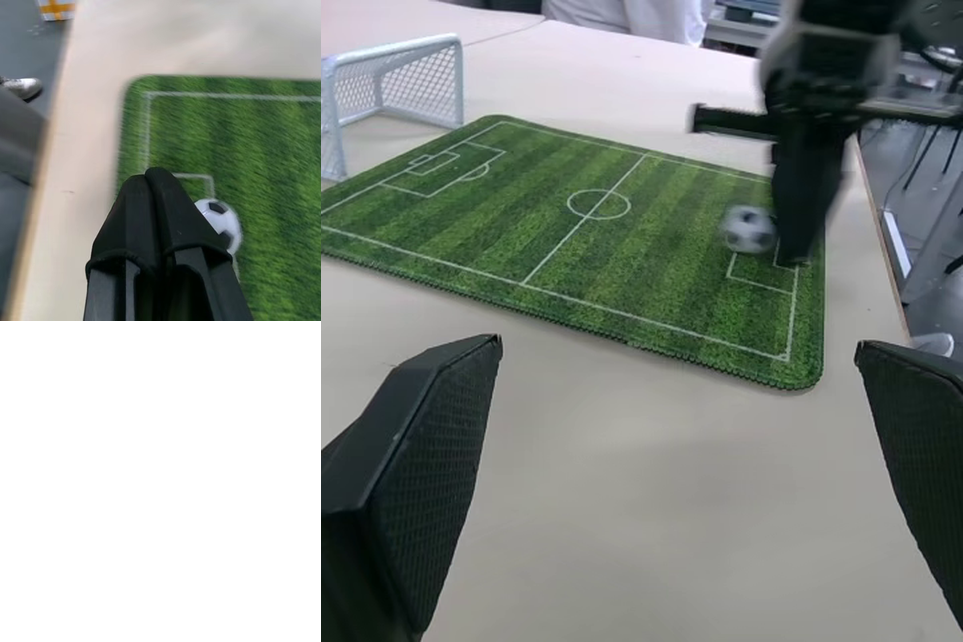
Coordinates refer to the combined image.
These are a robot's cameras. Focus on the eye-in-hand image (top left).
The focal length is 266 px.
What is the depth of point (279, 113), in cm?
14.1
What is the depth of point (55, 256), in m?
0.111
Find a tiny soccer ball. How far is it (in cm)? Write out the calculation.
Position in the image: (219, 223)
Opposite edges: (208, 198), (240, 244)
Apparent size = sqrt((240 - 208)**2 + (244 - 198)**2) = 56 px
Actual size ~ 2.0 cm
Distance = focal length * actual size / apparent size = 266 * 2.0 / 56 = 9.5 cm
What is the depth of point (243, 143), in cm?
13.3
